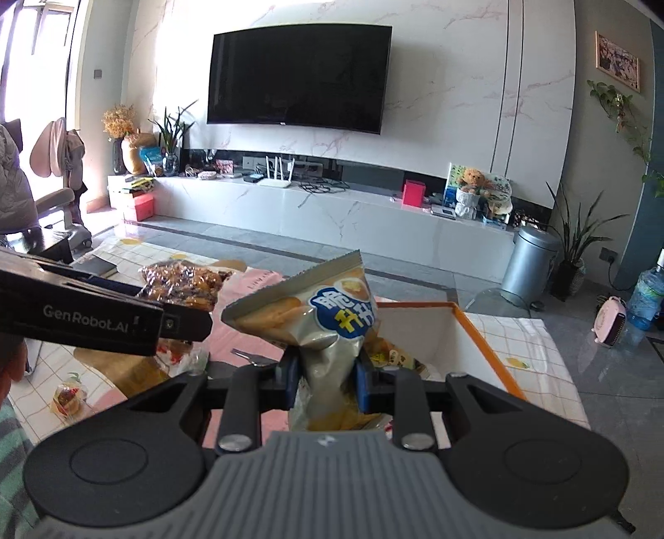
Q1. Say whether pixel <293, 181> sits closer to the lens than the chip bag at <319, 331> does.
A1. nope

